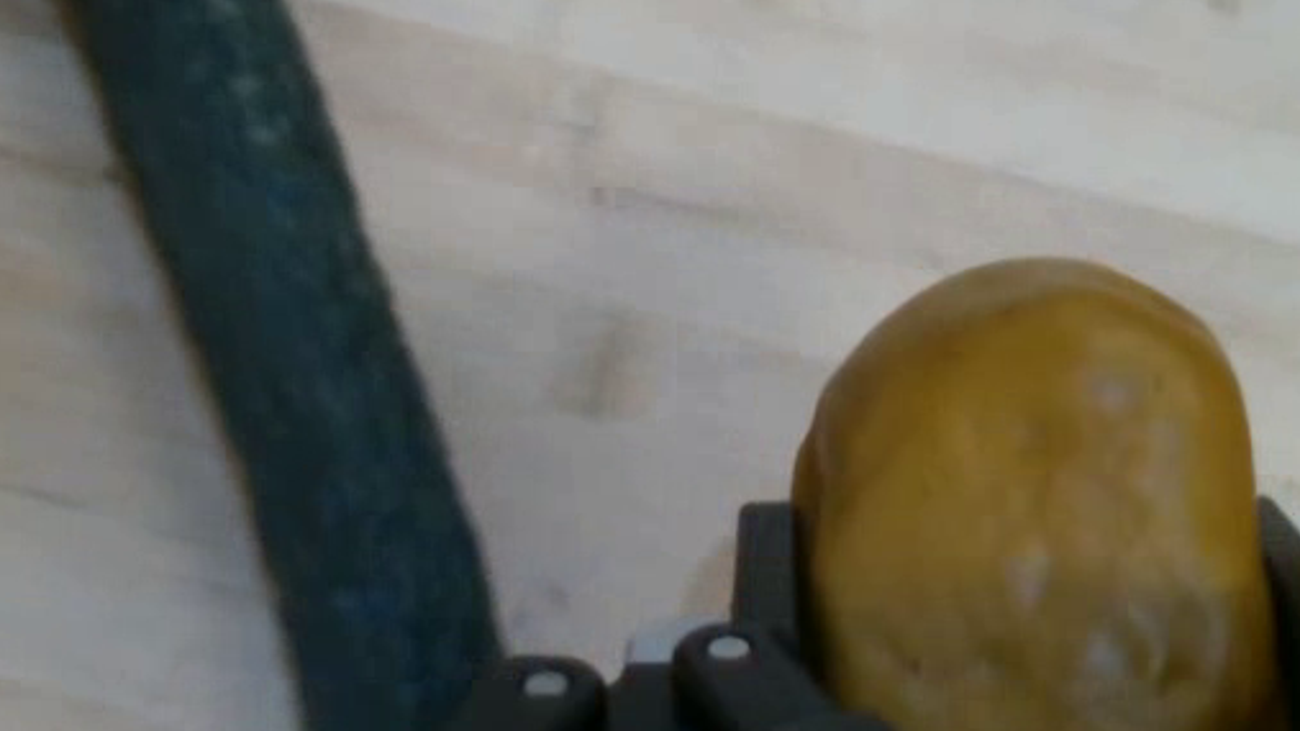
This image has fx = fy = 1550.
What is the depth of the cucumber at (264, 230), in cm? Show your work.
Actual size ≈ 3.4 cm
Endpoints: (164, 265), (354, 200)
Size in the image = √((354 − 164)² + (265 − 200)²) = 201 px
Depth = focal length × actual size / size in the image = 1550 × 3.4 / 201 = 26.2 cm
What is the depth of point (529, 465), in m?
0.29
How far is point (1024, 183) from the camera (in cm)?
31.0
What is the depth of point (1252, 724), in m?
0.15
